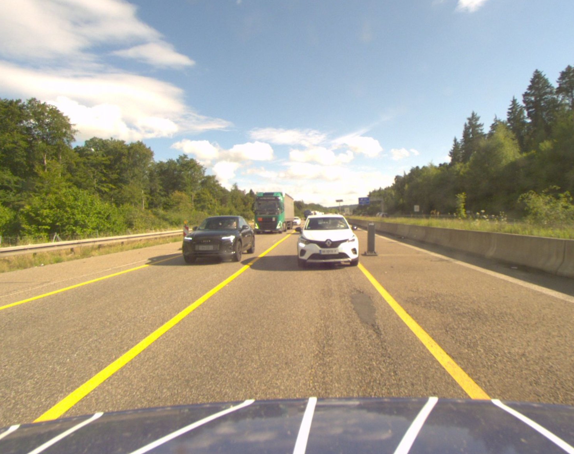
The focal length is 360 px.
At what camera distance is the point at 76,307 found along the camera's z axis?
732cm

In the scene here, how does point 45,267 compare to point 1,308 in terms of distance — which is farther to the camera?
point 45,267

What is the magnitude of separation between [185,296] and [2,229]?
88.4 ft

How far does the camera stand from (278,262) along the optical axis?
13051 millimetres

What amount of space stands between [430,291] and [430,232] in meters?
11.1

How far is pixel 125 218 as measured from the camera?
37522 mm

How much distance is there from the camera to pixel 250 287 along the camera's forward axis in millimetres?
8622

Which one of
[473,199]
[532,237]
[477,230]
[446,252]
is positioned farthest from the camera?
[473,199]

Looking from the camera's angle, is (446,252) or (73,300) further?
(446,252)

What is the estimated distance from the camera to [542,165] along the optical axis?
1648 inches

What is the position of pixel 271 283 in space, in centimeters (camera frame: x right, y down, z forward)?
(-33, 140, 895)

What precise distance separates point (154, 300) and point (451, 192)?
2787 inches

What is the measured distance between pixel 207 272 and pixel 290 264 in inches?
108

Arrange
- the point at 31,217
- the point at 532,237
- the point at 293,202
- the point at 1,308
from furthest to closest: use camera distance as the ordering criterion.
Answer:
the point at 293,202 → the point at 31,217 → the point at 532,237 → the point at 1,308

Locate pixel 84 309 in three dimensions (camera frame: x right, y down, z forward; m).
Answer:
(-3.78, 1.55, 7.08)

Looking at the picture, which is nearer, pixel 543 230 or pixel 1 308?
pixel 1 308

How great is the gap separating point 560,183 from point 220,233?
138 ft

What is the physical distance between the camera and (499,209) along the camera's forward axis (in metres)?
51.1

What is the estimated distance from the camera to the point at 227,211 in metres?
75.0

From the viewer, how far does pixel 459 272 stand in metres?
9.34

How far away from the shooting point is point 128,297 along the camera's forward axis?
804 cm

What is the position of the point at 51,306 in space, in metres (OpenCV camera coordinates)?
(-4.65, 1.57, 7.53)

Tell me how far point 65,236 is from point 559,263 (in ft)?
95.6
